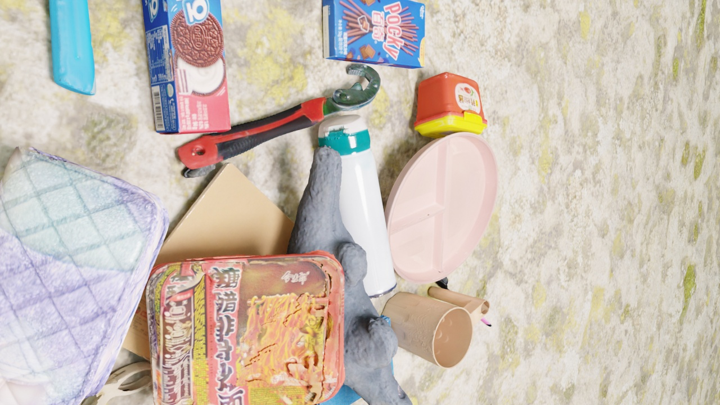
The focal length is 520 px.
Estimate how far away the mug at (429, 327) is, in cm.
73.1
